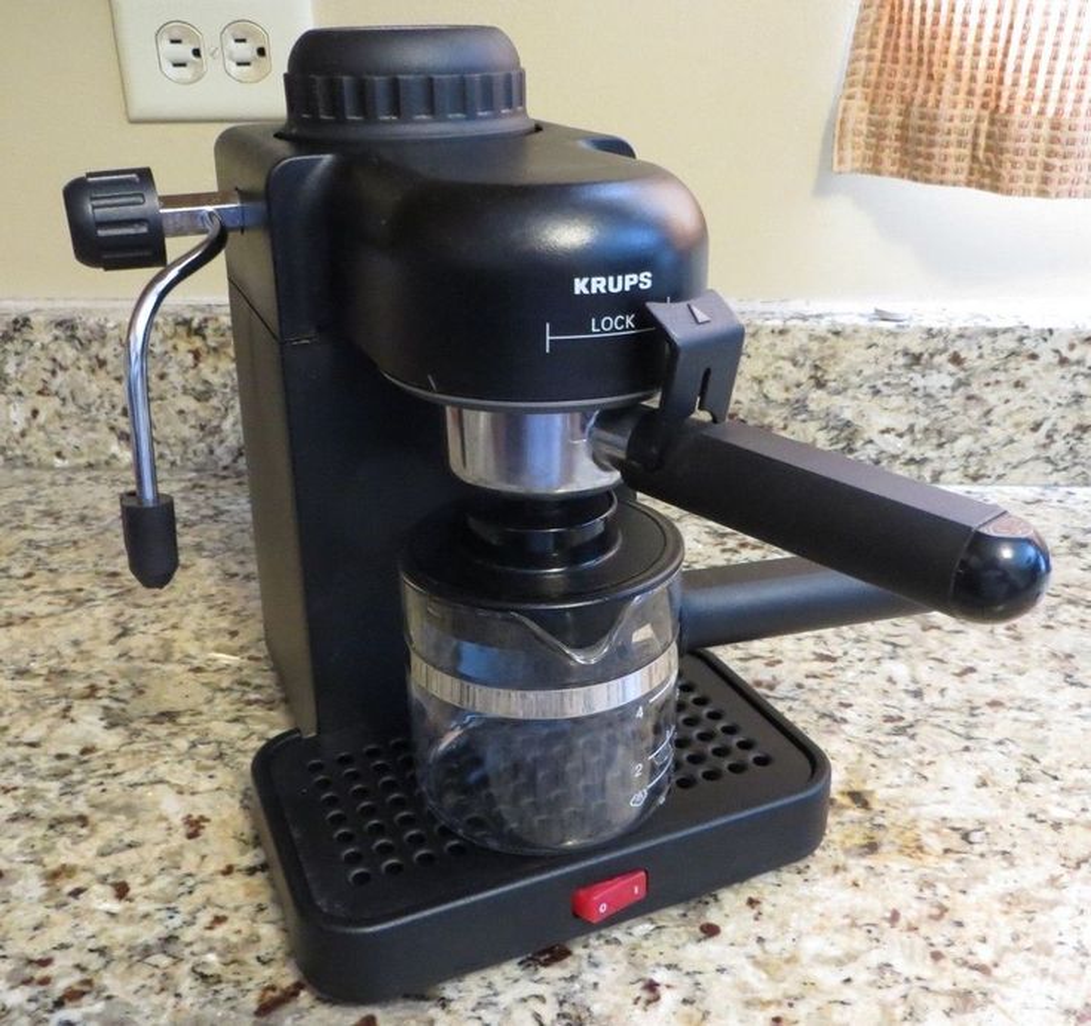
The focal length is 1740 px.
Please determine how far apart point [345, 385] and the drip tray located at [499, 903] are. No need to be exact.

About 19 centimeters, straight-line.

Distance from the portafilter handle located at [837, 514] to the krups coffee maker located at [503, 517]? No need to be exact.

Straight line: 15 centimeters.

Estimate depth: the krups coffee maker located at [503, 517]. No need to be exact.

About 60 centimeters.

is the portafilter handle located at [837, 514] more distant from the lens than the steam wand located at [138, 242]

No.

